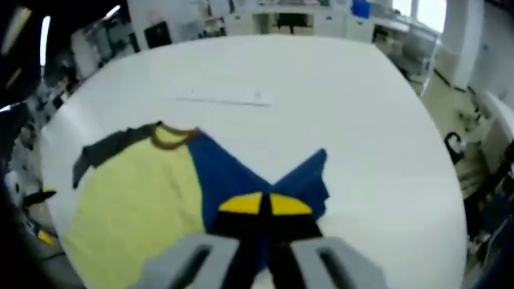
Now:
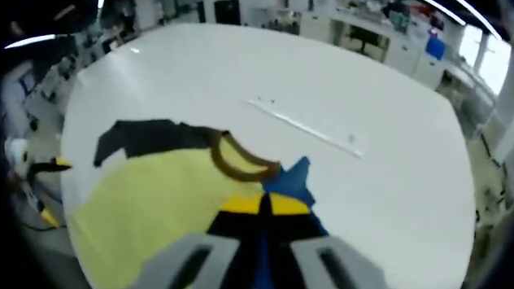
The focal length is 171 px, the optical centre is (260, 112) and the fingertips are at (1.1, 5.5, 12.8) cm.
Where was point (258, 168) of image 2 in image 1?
[182, 137]
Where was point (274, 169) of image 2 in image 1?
[195, 133]
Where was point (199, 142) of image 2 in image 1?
[141, 135]
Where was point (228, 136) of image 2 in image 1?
[161, 124]
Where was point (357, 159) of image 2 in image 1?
[266, 108]
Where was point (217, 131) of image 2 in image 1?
[153, 124]
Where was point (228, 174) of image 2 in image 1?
[164, 148]
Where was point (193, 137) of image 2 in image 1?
[137, 134]
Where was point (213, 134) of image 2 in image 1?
[150, 127]
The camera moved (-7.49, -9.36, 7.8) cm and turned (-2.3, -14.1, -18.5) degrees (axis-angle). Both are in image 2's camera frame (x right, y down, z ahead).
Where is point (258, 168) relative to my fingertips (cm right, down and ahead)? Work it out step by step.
Match in image 1: (182, 137)
Lens distortion: small
With the camera's turn undone = (182, 137) rotated by (2.3, 14.1, 18.5) degrees = (226, 111)
Parallax in y = 111 - 168 = -57 px
Pixels from centre = 111 - 112 = -1 px
Depth = (focal length * move down - pixels from centre * move ahead) / parallax = (171 * (-9.36) - (-1) * 7.8) / (-57) = (-1600.56 - (-7.8)) / (-57) = -1592.76 / (-57) = 27.9 cm
Right of the camera ~ -0.5 cm
Down from the camera ~ 9.5 cm
Offset = (right, down, depth) - fingertips = (-0.5, 9.5, 27.9) - (1.1, 5.5, 12.8) = (-1.6, 4.0, 15.1) cm
Between the fingers? no
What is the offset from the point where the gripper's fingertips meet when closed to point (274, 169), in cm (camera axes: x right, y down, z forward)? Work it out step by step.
Match in image 1: (195, 133)
Lens distortion: small
With the camera's turn undone = (195, 133) rotated by (2.3, 14.1, 18.5) degrees = (237, 111)
Parallax in y = 111 - 169 = -58 px
Pixels from centre = 111 - 112 = -1 px
Depth = (focal length * move down - pixels from centre * move ahead) / parallax = (171 * (-9.36) - (-1) * 7.8) / (-58) = (-1600.56 - (-7.8)) / (-58) = -1592.76 / (-58) = 27.5 cm
Right of the camera ~ 2.3 cm
Down from the camera ~ 9.5 cm
Offset = (right, down, depth) - fingertips = (2.3, 9.5, 27.5) - (1.1, 5.5, 12.8) = (1.2, 4.0, 14.7) cm
Between the fingers? no
